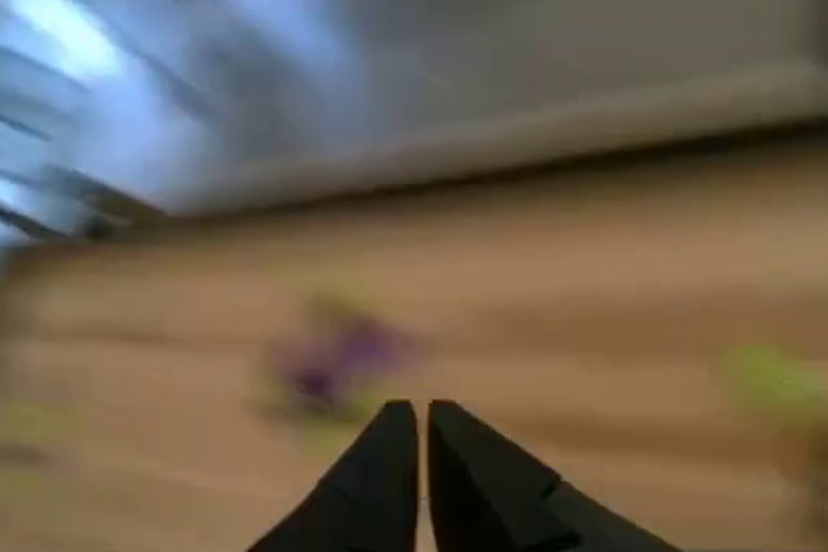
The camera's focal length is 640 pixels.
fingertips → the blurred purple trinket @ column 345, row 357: 25.3 centimeters.
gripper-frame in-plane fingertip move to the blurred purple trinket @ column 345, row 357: Left: 2.3 centimeters, down: 9.3 centimeters.
